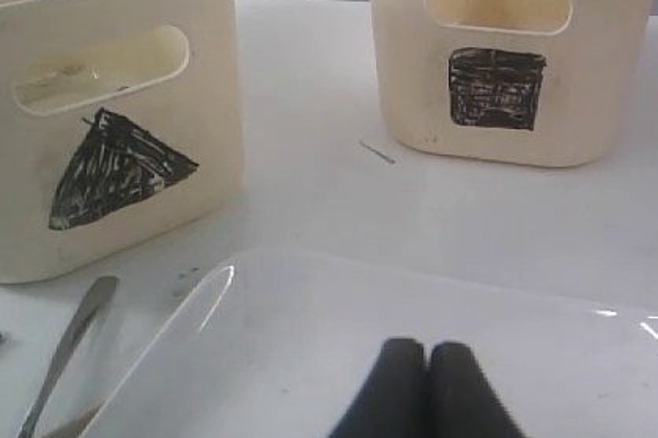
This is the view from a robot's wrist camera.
**If the large white square plate seen at (586, 375) swapped spots with whatever lies at the centre of the frame, would the centre item head left or right?**
right

**Holding the gripper still, which way must the fork seen at (65, 345) be shifted, right or left as the camera sees it, to end up at the gripper?**
right

**Would the centre of the photo get closer to the fork seen at (65, 345) if the fork seen at (65, 345) were nudged slightly leftward?**
no

